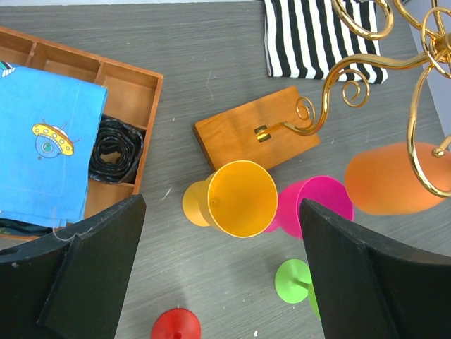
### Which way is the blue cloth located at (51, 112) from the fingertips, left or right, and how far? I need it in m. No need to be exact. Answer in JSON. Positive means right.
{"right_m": -0.21}

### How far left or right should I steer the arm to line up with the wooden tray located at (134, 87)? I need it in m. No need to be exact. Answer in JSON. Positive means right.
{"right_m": -0.15}

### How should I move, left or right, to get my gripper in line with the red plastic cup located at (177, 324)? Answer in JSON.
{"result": "left"}

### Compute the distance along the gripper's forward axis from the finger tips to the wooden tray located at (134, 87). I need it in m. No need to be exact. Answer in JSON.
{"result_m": 0.30}

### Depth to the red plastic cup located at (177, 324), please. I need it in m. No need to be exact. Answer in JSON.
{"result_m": 0.41}

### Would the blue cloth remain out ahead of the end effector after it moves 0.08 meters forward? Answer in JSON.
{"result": true}

